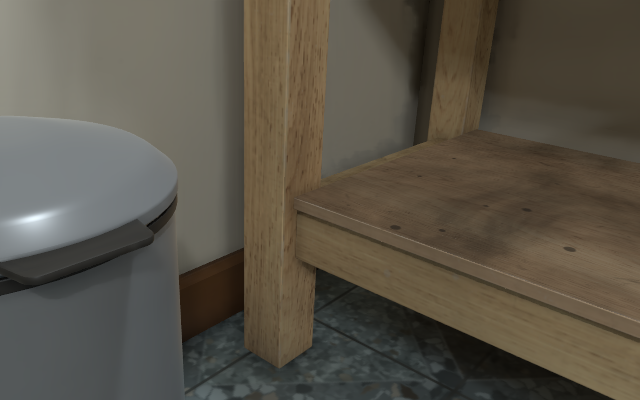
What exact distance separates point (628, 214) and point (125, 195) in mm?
593

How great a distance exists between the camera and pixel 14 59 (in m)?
0.527

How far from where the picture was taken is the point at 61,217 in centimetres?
28.6

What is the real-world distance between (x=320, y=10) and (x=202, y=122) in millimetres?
220

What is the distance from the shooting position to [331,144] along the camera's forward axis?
95.9 cm

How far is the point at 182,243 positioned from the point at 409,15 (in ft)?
2.003

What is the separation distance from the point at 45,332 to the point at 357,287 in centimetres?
70.1

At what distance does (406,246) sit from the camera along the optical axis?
0.574 metres

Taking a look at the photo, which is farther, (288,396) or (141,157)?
(288,396)

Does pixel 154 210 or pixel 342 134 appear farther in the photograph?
pixel 342 134

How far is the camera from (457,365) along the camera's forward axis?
2.528 feet

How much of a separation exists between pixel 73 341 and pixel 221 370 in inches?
18.03

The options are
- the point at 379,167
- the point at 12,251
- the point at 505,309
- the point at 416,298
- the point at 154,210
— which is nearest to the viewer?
the point at 12,251

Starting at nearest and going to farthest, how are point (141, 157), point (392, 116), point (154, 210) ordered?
point (154, 210), point (141, 157), point (392, 116)

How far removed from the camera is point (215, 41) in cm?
70.5

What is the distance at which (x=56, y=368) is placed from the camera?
0.301m

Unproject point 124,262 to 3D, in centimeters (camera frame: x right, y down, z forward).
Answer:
(-11.3, 3.6, 31.9)

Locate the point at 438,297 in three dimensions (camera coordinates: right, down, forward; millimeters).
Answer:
(123, 101, 575)

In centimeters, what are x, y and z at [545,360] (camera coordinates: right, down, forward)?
(21.0, 15.0, 51.5)

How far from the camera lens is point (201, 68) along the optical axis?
27.55 inches

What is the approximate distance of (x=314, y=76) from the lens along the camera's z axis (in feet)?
2.082

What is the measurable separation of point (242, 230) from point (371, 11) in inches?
17.09

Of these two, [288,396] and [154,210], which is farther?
[288,396]
